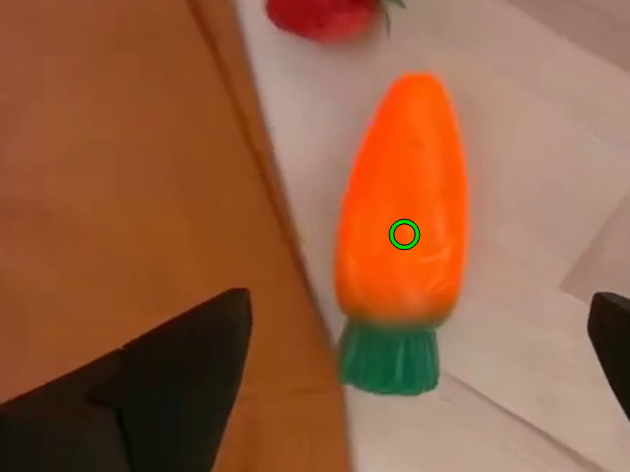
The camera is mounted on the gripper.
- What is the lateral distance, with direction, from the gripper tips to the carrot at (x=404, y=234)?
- 2 mm to the left.
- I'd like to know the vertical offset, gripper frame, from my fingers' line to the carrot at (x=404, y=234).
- 11 mm up.
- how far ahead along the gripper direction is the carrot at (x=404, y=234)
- 20 mm.
